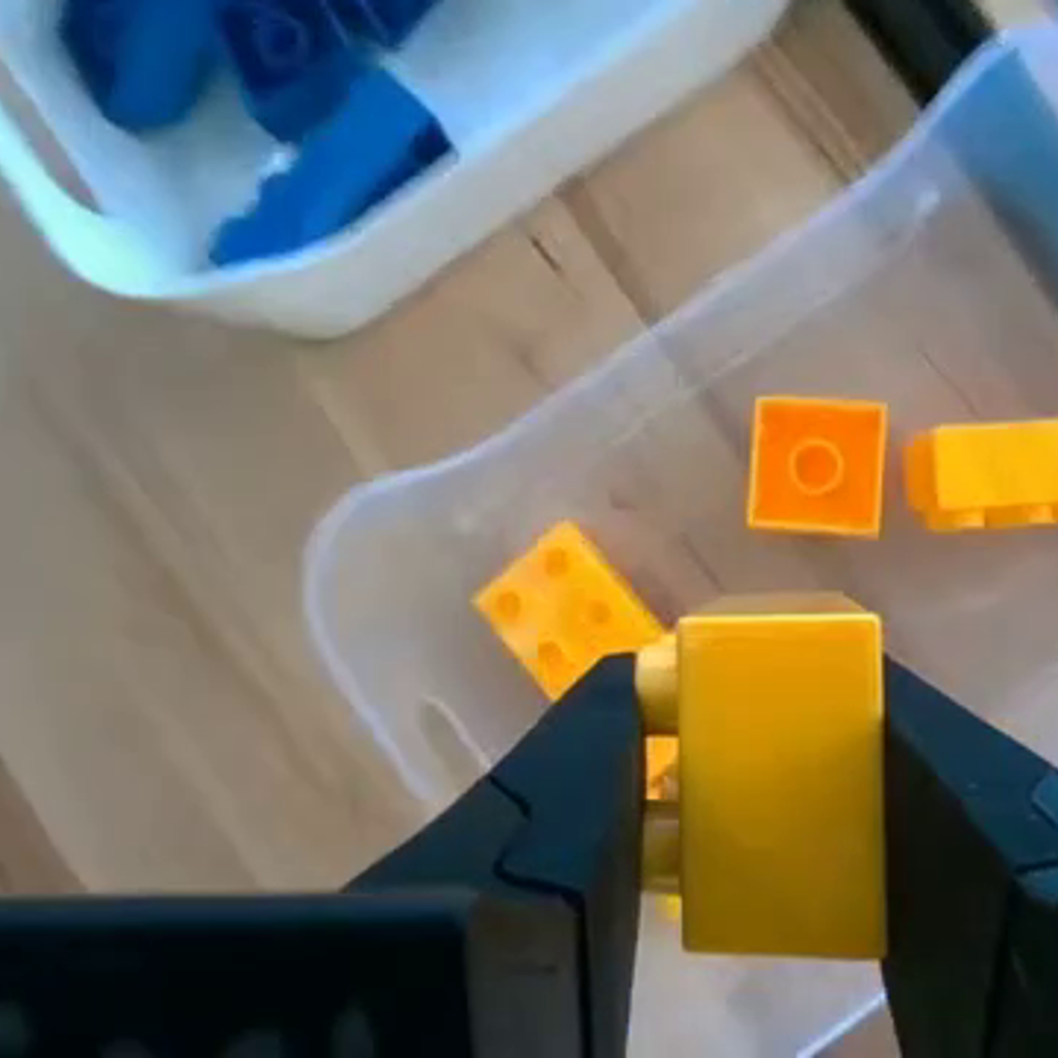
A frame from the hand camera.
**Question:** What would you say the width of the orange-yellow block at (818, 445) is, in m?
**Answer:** About 0.031 metres

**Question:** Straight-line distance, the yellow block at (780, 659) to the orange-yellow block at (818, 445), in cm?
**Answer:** About 15.3 centimetres

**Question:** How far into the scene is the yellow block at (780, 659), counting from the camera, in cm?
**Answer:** About 8.8 centimetres

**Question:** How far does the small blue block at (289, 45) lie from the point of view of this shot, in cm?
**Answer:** About 25.0 centimetres

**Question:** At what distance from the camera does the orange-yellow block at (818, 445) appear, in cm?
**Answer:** About 23.4 centimetres

